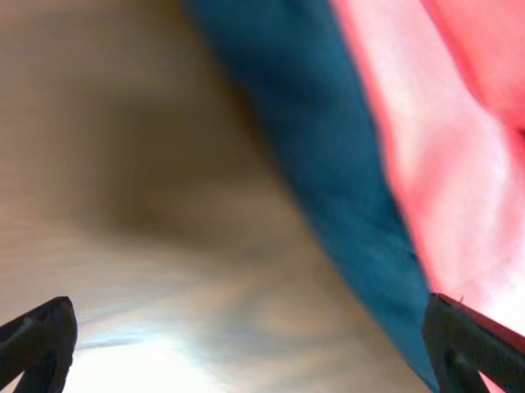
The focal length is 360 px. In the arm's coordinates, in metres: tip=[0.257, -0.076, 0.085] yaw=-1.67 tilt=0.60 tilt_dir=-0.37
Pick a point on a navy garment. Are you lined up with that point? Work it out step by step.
Navy garment: at (275, 37)
Going straight down, the gripper lands at: (213, 285)
Offset right in the picture ≈ 0.028 m
Offset up in the picture ≈ 0.133 m
Picture right, in the arm's axes = (cos(yaw), sin(yaw)) = (cos(-1.67), sin(-1.67)) = (-0.099, -0.995)
Picture up, in the arm's axes = (-sin(yaw), cos(yaw)) = (0.995, -0.099)
Move = offset right × picture right + offset up × picture up = 0.028 × (-0.099, -0.995) + 0.133 × (0.995, -0.099) = (0.130, -0.041) m
Goal = tip + move = (0.257, -0.076) + (0.130, -0.041) = (0.387, -0.117) m
Distance to move = √(0.130² + (-0.041)²) = 0.136 m
Lined up (within 0.02 m)? 0.136 ≥ 0.02, so no
